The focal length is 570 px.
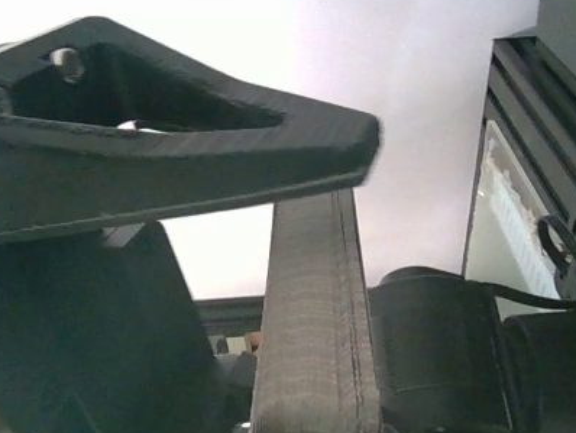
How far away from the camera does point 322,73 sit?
51.5 cm

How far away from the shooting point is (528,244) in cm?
42.2

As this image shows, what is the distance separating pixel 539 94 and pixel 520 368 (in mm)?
231

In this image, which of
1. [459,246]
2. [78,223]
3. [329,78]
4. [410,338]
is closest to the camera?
[78,223]

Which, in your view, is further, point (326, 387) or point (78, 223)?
point (78, 223)

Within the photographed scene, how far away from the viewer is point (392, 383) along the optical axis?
232mm

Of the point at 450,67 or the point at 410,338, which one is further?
the point at 450,67

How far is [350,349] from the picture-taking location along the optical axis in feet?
0.220

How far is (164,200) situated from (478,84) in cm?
47.7

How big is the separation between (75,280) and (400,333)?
0.154 m

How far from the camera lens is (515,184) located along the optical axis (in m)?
0.444

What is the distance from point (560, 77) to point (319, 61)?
0.202 meters

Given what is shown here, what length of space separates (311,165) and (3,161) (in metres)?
0.051

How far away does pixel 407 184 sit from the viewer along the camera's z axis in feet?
1.950

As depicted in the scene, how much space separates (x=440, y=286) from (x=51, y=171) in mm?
192

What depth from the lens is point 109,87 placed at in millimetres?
129

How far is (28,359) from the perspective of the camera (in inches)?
4.69

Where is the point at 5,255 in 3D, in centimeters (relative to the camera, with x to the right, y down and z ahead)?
(-5.7, 0.8, 11.4)

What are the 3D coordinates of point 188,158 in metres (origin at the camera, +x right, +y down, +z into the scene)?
(-0.016, -0.009, 0.091)

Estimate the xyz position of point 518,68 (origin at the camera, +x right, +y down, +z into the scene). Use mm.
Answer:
(178, -113, 440)

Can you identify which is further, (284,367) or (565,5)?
(565,5)

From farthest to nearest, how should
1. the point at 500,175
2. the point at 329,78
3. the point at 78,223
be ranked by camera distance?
the point at 329,78
the point at 500,175
the point at 78,223

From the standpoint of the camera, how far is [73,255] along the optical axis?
127mm
